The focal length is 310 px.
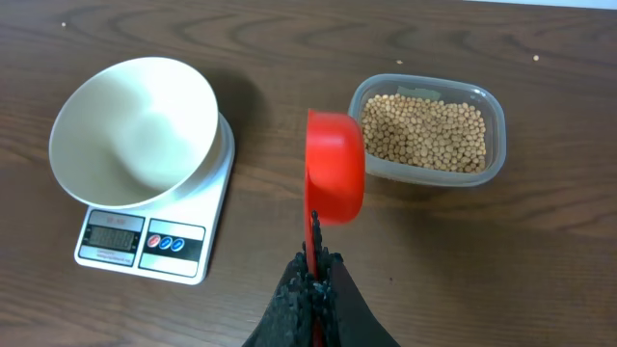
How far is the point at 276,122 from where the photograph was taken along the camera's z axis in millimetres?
417

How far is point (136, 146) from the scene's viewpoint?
1.203ft

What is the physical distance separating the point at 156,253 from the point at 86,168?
0.115 meters

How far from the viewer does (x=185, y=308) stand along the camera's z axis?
13.27 inches

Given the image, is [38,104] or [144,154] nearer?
[144,154]

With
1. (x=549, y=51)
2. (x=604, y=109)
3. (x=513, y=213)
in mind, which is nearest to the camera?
(x=513, y=213)

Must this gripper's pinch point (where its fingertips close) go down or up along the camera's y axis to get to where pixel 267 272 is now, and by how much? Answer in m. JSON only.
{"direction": "down", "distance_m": 0.077}

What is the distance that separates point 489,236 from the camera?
35.2 centimetres

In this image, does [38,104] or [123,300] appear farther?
[38,104]

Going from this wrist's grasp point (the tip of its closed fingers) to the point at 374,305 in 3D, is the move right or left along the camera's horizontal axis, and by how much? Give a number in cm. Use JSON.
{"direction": "right", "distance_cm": 7.4}

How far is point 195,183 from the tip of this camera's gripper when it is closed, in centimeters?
24.4

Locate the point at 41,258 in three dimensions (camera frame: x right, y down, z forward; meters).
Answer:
(-0.309, 0.102, 0.363)

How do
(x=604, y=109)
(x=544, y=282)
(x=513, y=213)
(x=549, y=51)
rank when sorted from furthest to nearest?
(x=549, y=51)
(x=604, y=109)
(x=513, y=213)
(x=544, y=282)

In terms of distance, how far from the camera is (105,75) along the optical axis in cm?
33.2

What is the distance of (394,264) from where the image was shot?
1.133 feet

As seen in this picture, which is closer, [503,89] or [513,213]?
[513,213]

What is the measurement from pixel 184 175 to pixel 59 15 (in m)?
0.408

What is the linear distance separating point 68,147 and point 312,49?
32.9cm

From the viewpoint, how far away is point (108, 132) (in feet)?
1.179

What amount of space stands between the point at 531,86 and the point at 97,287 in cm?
60.2

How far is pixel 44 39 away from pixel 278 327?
2.096 feet

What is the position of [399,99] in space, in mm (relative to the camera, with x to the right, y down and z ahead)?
(109, -84, 363)

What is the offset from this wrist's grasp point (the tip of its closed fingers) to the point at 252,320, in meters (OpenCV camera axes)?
(-0.056, 0.123, 0.236)

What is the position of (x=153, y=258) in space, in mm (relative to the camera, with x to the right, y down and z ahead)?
(-167, 96, 342)

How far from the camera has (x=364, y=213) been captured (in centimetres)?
36.8

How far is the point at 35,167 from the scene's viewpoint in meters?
0.408

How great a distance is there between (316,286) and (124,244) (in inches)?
13.42
